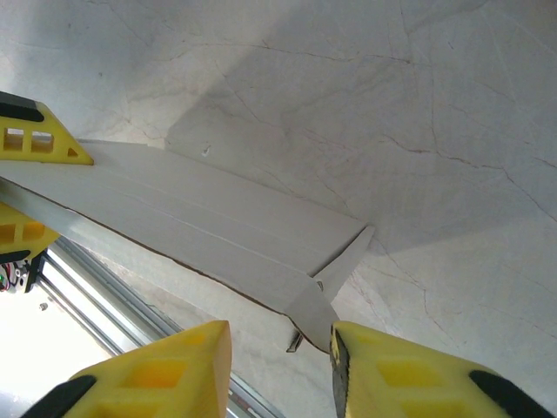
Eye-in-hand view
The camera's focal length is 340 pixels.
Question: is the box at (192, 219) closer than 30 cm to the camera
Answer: Yes.

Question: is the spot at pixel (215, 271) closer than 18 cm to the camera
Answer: Yes.

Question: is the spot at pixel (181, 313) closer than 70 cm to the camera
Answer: Yes.

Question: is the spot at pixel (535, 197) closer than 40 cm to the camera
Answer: Yes.

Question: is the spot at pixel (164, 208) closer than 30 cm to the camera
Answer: Yes.

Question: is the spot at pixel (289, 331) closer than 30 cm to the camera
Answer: Yes.

